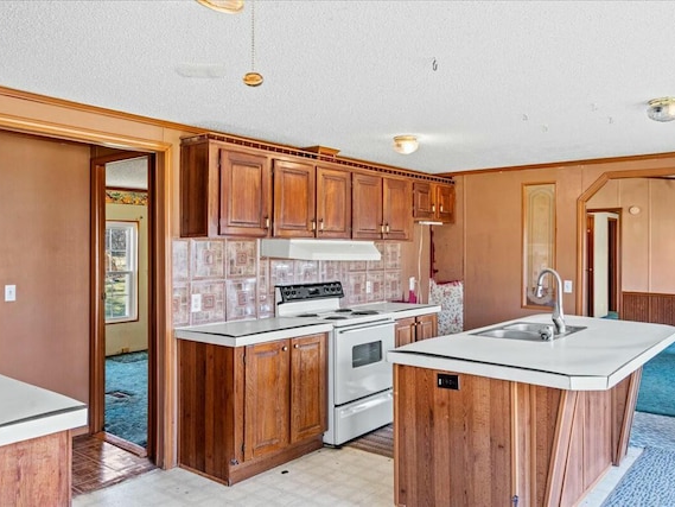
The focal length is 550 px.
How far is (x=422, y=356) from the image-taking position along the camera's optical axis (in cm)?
262

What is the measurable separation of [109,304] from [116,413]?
9.33ft

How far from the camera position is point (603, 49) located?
222 cm

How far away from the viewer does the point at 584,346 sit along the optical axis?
2818mm

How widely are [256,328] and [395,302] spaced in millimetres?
2296

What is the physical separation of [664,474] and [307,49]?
324 cm

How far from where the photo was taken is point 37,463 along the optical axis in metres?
1.58

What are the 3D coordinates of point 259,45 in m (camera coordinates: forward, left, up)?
(2.17, 0.31, 0.82)

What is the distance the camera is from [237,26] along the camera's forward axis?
199 centimetres

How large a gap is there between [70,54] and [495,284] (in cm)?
445

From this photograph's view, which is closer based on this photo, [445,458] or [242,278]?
[445,458]

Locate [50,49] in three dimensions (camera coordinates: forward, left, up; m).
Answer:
(2.22, 1.17, 0.83)

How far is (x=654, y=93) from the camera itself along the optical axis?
284 cm

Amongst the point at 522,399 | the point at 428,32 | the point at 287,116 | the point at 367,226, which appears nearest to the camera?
the point at 428,32

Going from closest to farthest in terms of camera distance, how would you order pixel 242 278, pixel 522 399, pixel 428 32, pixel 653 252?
1. pixel 428 32
2. pixel 522 399
3. pixel 242 278
4. pixel 653 252

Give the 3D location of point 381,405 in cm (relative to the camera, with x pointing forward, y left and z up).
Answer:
(426, -34, -118)

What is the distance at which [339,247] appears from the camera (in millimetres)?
4532

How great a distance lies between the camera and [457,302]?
18.9 feet

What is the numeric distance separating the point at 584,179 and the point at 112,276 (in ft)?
18.9

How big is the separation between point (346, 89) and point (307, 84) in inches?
8.2

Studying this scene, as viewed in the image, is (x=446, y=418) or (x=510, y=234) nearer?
(x=446, y=418)

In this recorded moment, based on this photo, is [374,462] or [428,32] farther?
[374,462]

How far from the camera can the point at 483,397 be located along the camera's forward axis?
2494mm
